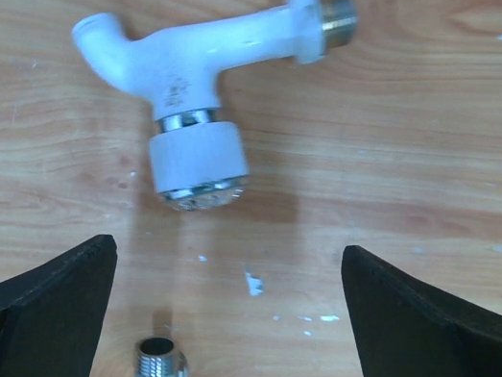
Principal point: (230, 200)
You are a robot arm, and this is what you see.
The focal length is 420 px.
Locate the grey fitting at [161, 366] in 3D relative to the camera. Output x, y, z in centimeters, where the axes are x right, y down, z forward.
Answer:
(-3.2, 7.7, 19.1)
